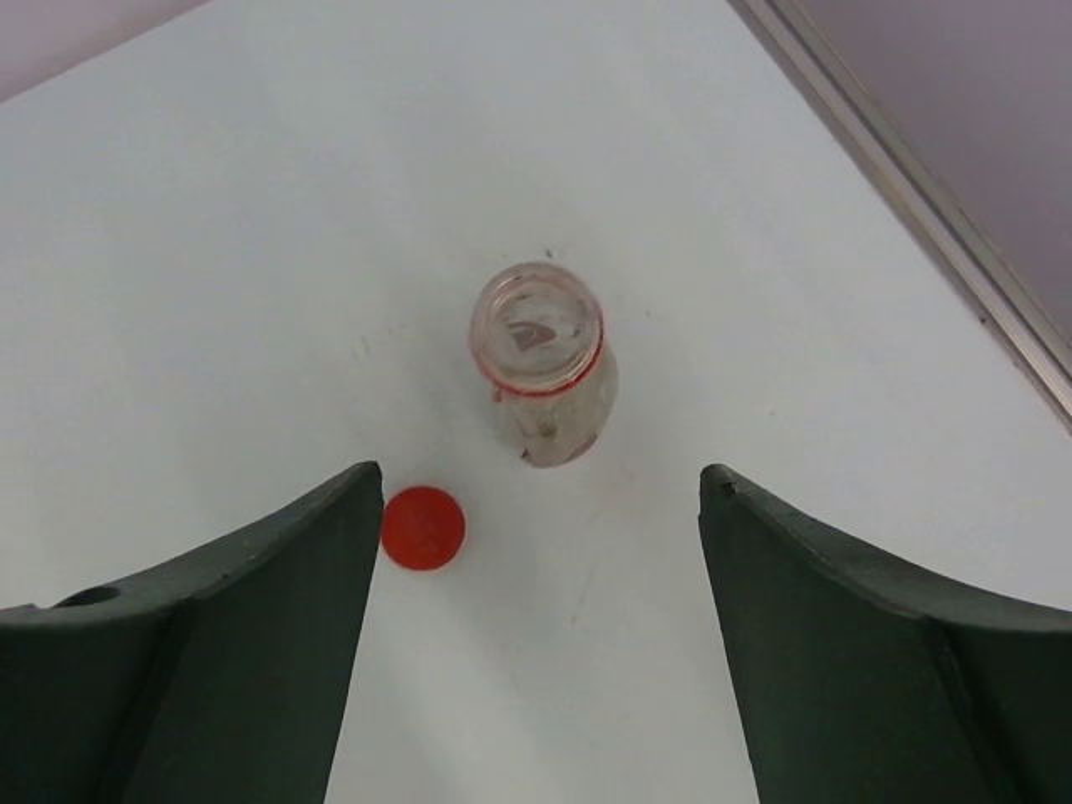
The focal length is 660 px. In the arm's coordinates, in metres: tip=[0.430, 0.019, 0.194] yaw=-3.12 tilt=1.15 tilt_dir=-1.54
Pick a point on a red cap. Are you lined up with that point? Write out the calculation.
Red cap: pixel (422, 535)
Where the gripper would land if lowered vertically: (554, 532)
Gap right in the picture ≈ -0.062 m
Gap up in the picture ≈ -0.001 m
Picture right, in the arm's axes = (cos(yaw), sin(yaw)) = (cos(-3.12), sin(-3.12)) = (-1.000, -0.022)
Picture up, in the arm's axes = (-sin(yaw), cos(yaw)) = (0.022, -1.000)
Move = gap right * picture right + gap up * picture up = -0.062 * (-1.000, -0.022) + (-0.001) * (0.022, -1.000) = (0.062, 0.002) m
Target = tip + move = (0.430, 0.019) + (0.062, 0.002) = (0.492, 0.021) m
Distance to move = sqrt(0.062^2 + 0.002^2) = 0.062 m
Lined up (within 0.02 m)? 0.062 >= 0.02, so no
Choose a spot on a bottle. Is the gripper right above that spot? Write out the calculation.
Bottle: pixel (538, 339)
Where the gripper would land if lowered vertically: (554, 532)
Gap right in the picture ≈ -0.001 m
Gap up in the picture ≈ 0.047 m
Picture right, in the arm's axes = (cos(yaw), sin(yaw)) = (cos(-3.12), sin(-3.12)) = (-1.000, -0.022)
Picture up, in the arm's axes = (-sin(yaw), cos(yaw)) = (0.022, -1.000)
Move = gap right * picture right + gap up * picture up = -0.001 * (-1.000, -0.022) + 0.047 * (0.022, -1.000) = (0.002, -0.047) m
Target = tip + move = (0.430, 0.019) + (0.002, -0.047) = (0.432, -0.028) m
Distance to move = sqrt(0.002^2 + (-0.047)^2) = 0.047 m
Lined up (within 0.02 m)? 0.047 >= 0.02, so no
